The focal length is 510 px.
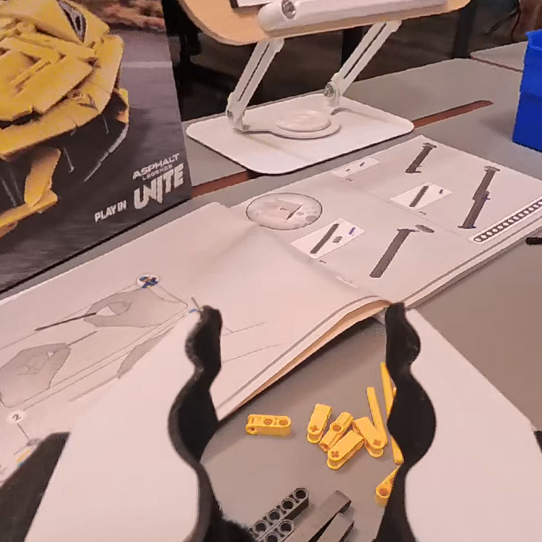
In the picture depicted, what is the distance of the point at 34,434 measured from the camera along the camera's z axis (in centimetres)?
26.2

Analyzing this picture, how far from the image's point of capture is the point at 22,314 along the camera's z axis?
0.350 m

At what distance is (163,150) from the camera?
45.0cm

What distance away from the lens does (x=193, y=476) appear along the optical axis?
0.079m

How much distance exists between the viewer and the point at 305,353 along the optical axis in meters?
0.286

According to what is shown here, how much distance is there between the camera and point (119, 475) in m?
0.080

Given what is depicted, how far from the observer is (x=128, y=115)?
416mm

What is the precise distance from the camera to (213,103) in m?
2.517

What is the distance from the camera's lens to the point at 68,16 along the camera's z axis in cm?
36.6
